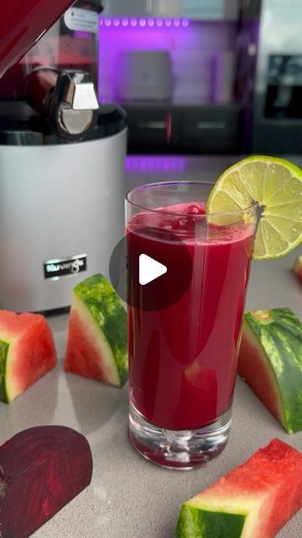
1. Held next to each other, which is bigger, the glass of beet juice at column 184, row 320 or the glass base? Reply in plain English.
The glass of beet juice wins.
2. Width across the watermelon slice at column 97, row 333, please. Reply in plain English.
3.6 cm
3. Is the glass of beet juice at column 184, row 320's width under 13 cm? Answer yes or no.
Yes.
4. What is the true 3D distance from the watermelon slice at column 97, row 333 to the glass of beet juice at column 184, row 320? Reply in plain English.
About 9.1 cm apart.
